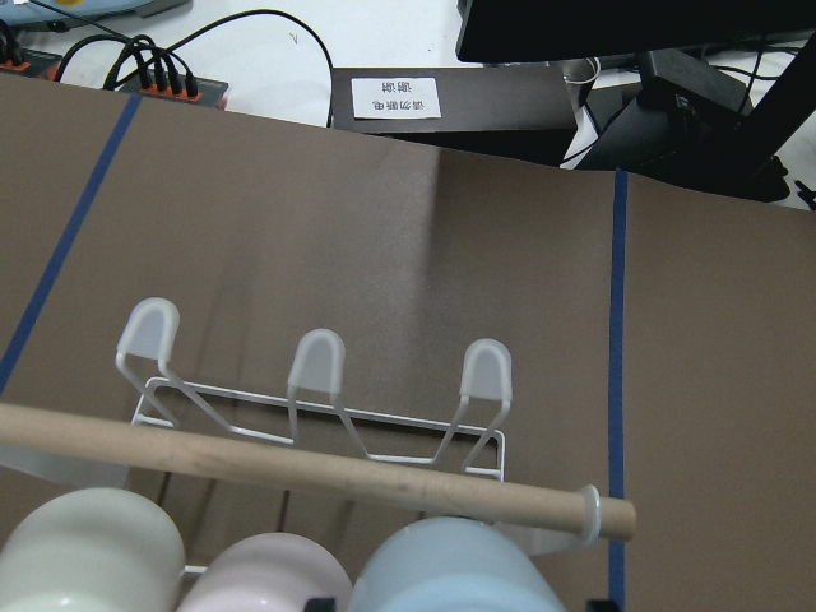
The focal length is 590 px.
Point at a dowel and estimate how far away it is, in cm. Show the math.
Location: (319, 472)
Opposite edges: (289, 489), (296, 449)
Size in pixels = √((296 − 289)² + (489 − 449)²) = 41 px
True size ≈ 1.4 cm
Depth = focal length × true size ÷ size in pixels = 590 × 1.4 ÷ 41 = 20.1 cm
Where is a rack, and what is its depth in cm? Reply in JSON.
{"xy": [316, 362], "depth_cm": 23.4}
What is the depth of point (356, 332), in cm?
40.9
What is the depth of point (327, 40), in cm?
66.9
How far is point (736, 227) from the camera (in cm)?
47.5
